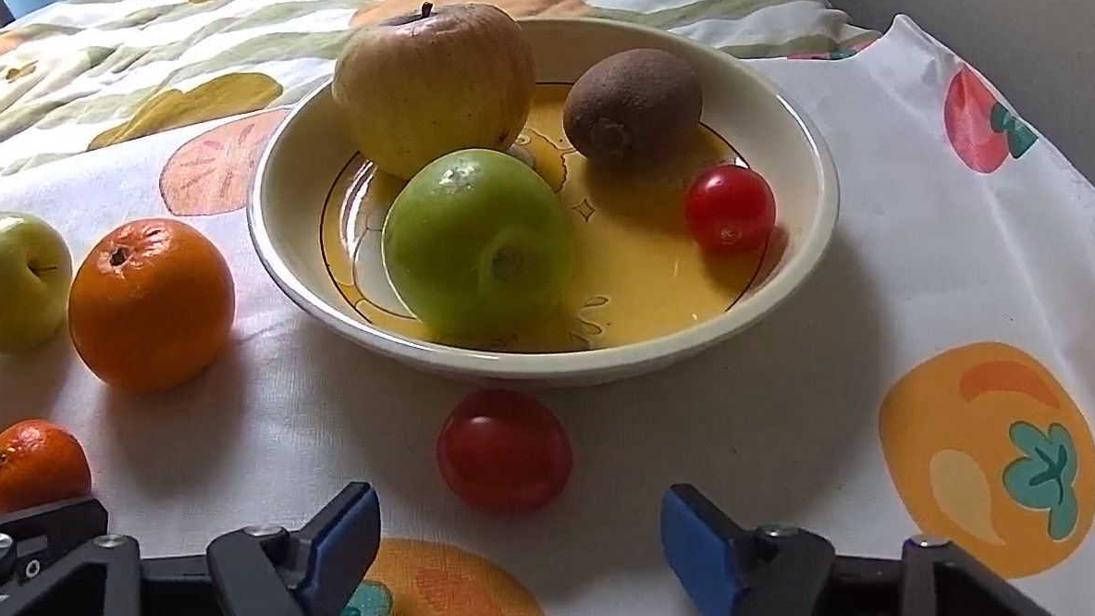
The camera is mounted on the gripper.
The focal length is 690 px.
**Question:** Suppose the image were accidentally flipped top-to-bottom. On which side of centre would the green apple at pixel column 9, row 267 then be, left or right? Return JSON.
**Answer:** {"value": "left"}

**Question:** If a caption for this image read 'the green apple is on the right, the red tomato at pixel column 503, row 451 is on the left', would the caption contain an error? Return JSON.
**Answer:** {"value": "yes"}

**Question:** If a horizontal line swept down the image from its top edge, which would it touch first, the green apple or the red tomato at pixel column 503, row 451? Return JSON.
**Answer:** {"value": "the green apple"}

**Question:** If detections are sorted by top-left-origin y in ascending order, which comes first, the red tomato at pixel column 503, row 451 or the green apple? Return JSON.
**Answer:** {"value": "the green apple"}

**Question:** If you had to point to where the cloth at pixel column 991, row 368 is, would you point right or left of centre? Return JSON.
**Answer:** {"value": "right"}

**Question:** Suppose two grippers wait at opposite side edges of the image. Which one, right or left, has the shorter reach to the cloth at pixel column 991, row 368? Return JSON.
**Answer:** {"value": "right"}

